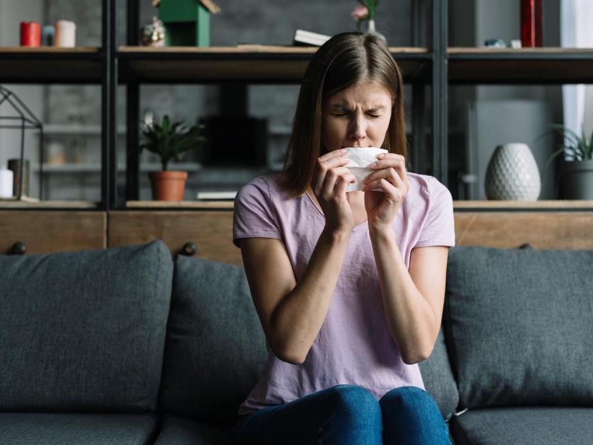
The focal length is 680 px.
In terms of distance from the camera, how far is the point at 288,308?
1.26 metres

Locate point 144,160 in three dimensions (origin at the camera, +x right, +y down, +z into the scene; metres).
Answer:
(-1.53, -0.62, 6.89)

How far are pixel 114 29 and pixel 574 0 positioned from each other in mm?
3374

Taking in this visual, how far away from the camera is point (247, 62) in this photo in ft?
6.99

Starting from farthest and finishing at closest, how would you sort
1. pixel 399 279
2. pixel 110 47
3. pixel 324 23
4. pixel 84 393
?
1. pixel 324 23
2. pixel 110 47
3. pixel 84 393
4. pixel 399 279

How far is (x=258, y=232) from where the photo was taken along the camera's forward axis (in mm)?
1354

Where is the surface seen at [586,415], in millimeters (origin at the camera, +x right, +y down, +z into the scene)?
(670, 445, 1574)

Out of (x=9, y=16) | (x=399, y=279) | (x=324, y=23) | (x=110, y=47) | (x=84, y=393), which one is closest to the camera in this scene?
(x=399, y=279)

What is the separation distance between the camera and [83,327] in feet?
5.53

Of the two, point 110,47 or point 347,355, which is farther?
point 110,47

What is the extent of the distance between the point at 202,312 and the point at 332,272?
603 mm

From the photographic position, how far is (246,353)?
169 cm

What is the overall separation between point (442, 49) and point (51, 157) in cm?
557

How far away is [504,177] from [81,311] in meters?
1.28

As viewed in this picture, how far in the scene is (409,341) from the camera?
1.26 meters

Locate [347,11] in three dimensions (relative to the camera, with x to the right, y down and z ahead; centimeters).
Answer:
(53, -217, 704)

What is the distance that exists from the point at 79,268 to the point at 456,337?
3.25 feet

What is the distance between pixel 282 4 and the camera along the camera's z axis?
7091 millimetres

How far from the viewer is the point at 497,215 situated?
201cm

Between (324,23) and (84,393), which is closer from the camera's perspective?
(84,393)

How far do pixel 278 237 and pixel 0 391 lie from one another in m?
0.80

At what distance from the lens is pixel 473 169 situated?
5.33m
